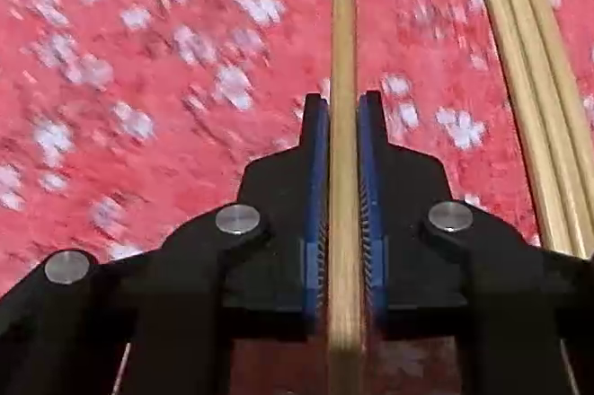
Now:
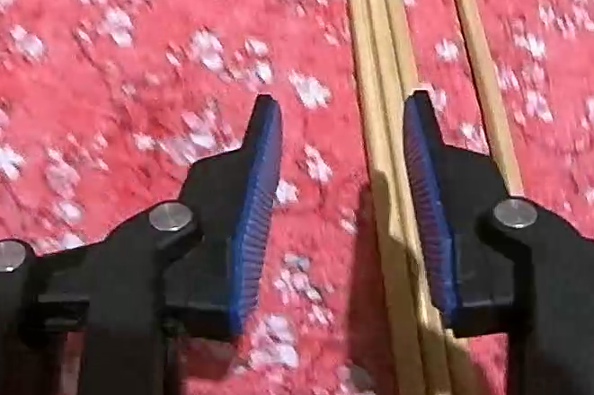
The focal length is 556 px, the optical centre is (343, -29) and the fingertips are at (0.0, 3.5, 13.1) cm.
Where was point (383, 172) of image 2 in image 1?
[551, 210]
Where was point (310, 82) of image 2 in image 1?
[461, 117]
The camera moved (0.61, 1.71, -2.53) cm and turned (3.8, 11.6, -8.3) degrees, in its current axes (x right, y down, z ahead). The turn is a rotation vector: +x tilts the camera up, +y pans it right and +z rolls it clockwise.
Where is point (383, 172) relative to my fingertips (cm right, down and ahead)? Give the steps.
Match in image 1: (551, 210)
Lens distortion: too large to triangulate
Depth by eye ≈ 15.4 cm
Right of the camera ≈ 1.1 cm
Down from the camera ≈ 5.9 cm
Offset = (right, down, depth) - fingertips = (1.1, 5.9, 15.4) - (0.0, 3.5, 13.1) = (1.1, 2.4, 2.3) cm
Between the fingers? no
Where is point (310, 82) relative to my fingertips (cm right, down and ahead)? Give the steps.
Match in image 1: (461, 117)
Lens distortion: small
With the camera's turn undone = (461, 117) rotated by (-3.8, -11.6, 8.3) degrees = (323, 162)
Parallax in y = 162 - 82 = 80 px
Pixels from centre = 162 - (-29) = 191 px
Depth = (focal length × move down - pixels from centre × move ahead) / parallax = (556 × 1.71 - 191 × (-2.53)) / 80 = (950.76 - (-483.23)) / 80 = 1433.99 / 80 = 17.9 cm
Right of the camera = (x - centre x) × depth / focal length = (310 - 343) × 17.9 / 556 = -1.1 cm
Down from the camera = (y - centre y) × depth / focal length = (82 - (-29)) × 17.9 / 556 = 3.6 cm
Offset = (right, down, depth) - fingertips = (-1.1, 3.6, 17.9) - (0.0, 3.5, 13.1) = (-1.1, 0.1, 4.8) cm
Between the fingers? no
